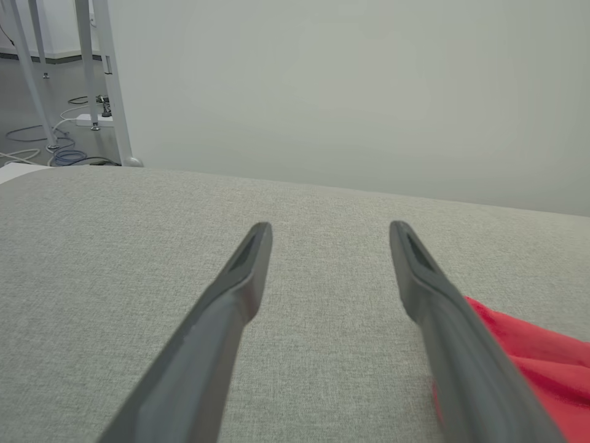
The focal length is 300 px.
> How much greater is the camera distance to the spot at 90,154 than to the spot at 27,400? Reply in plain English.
Relative to the spot at 27,400, the spot at 90,154 is further back by 1067 millimetres.
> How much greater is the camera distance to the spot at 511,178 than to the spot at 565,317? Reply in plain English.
Relative to the spot at 565,317, the spot at 511,178 is further back by 387 millimetres.
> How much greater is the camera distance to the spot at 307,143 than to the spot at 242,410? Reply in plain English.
Relative to the spot at 242,410, the spot at 307,143 is further back by 468 millimetres.
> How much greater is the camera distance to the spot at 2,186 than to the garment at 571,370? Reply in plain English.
Relative to the garment at 571,370, the spot at 2,186 is further back by 204 millimetres.
